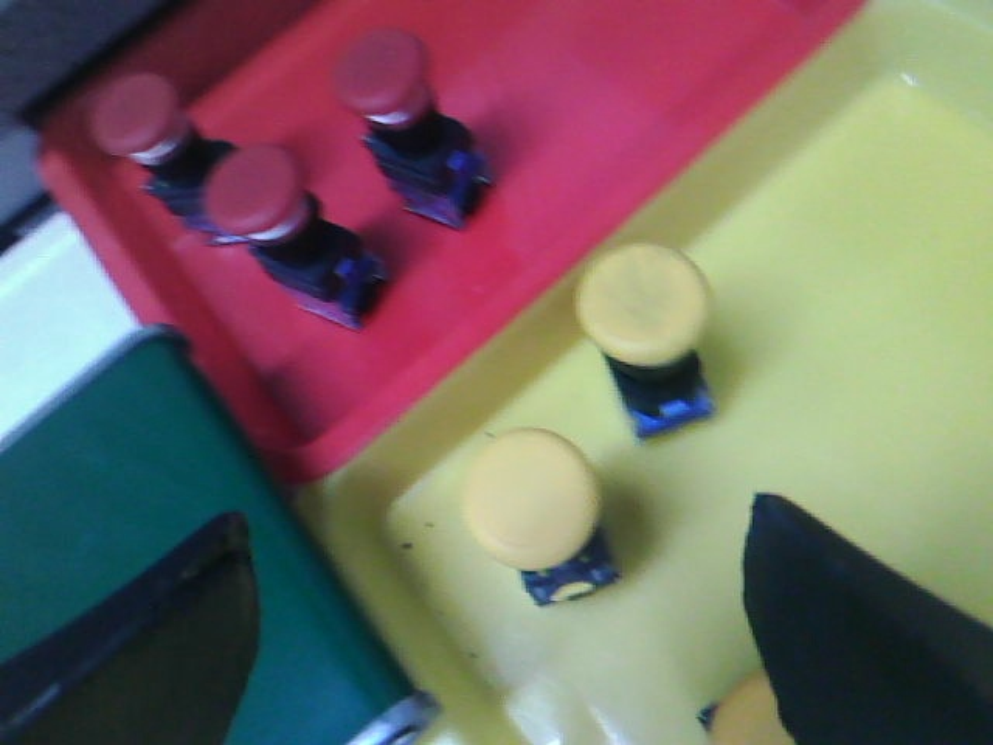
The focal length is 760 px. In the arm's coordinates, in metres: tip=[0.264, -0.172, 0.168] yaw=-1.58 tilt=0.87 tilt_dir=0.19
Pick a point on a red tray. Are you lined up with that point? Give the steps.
Red tray: pixel (591, 101)
Where the gripper would land, going straight down: (627, 672)
Error right in the image ≈ 0.009 m (as if seen from straight overhead; perspective puts the point's pixel left of the landing spot)
Error up in the image ≈ 0.239 m
Image right, in the arm's axes = (cos(yaw), sin(yaw)) = (cos(-1.58), sin(-1.58)) = (-0.009, -1.000)
Image up, in the arm's axes = (-sin(yaw), cos(yaw)) = (1.000, -0.009)
Move = error right × image right + error up × image up = 0.009 × (-0.009, -1.000) + 0.239 × (1.000, -0.009) = (0.239, -0.011) m
Goal = tip + move = (0.264, -0.172) + (0.239, -0.011) = (0.503, -0.183) m
Distance to move = √(0.239² + (-0.011)²) = 0.239 m
Lined up (within 0.02 m)? 0.239 ≥ 0.02, so no
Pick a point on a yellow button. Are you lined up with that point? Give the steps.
Yellow button: pixel (529, 492)
Where the gripper would land, going straight down: (627, 672)
Error right in the image ≈ -0.012 m
Error up in the image ≈ 0.037 m
Image right, in the arm's axes = (cos(yaw), sin(yaw)) = (cos(-1.58), sin(-1.58)) = (-0.009, -1.000)
Image up, in the arm's axes = (-sin(yaw), cos(yaw)) = (1.000, -0.009)
Move = error right × image right + error up × image up = -0.012 × (-0.009, -1.000) + 0.037 × (1.000, -0.009) = (0.037, 0.012) m
Goal = tip + move = (0.264, -0.172) + (0.037, 0.012) = (0.301, -0.160) m
Distance to move = √(0.037² + 0.012²) = 0.039 m
Lined up (within 0.02 m)? 0.039 ≥ 0.02, so no
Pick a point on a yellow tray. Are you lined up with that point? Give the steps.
Yellow tray: pixel (835, 221)
Where the gripper would land, going straight down: (627, 672)
Error right in the image ≈ 0.097 m
Error up in the image ≈ 0.157 m
Image right, in the arm's axes = (cos(yaw), sin(yaw)) = (cos(-1.58), sin(-1.58)) = (-0.009, -1.000)
Image up, in the arm's axes = (-sin(yaw), cos(yaw)) = (1.000, -0.009)
Move = error right × image right + error up × image up = 0.097 × (-0.009, -1.000) + 0.157 × (1.000, -0.009) = (0.156, -0.098) m
Goal = tip + move = (0.264, -0.172) + (0.156, -0.098) = (0.420, -0.270) m
Distance to move = √(0.156² + (-0.098)²) = 0.184 m
Lined up (within 0.02 m)? 0.184 ≥ 0.02, so no
